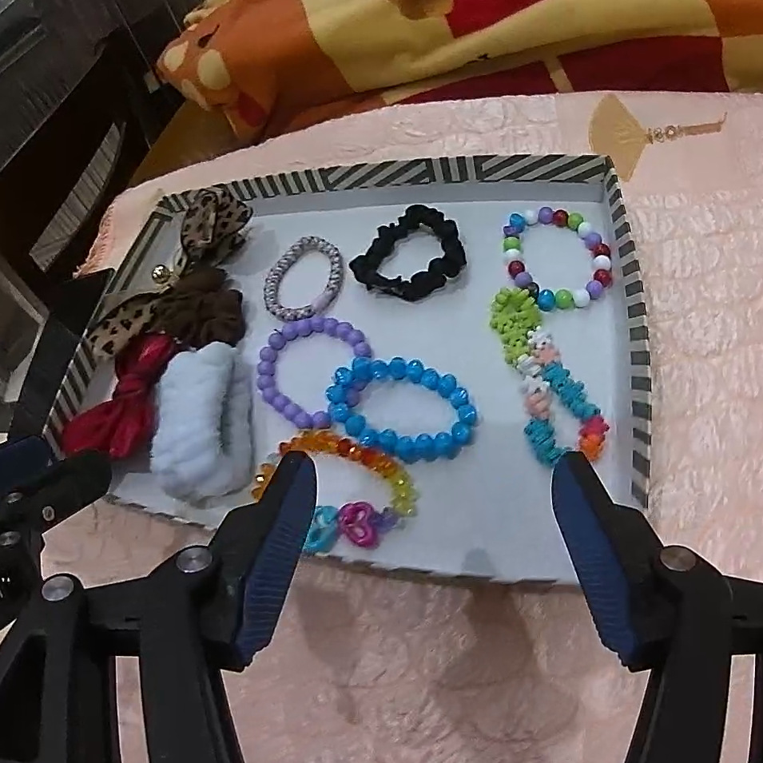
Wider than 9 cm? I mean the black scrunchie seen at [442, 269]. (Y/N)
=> N
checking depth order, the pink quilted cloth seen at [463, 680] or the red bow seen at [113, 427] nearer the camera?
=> The pink quilted cloth, by the look of it.
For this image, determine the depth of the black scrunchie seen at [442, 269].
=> 25.9 cm, roughly.
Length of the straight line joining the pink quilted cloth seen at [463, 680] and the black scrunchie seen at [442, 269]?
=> About 19.9 cm.
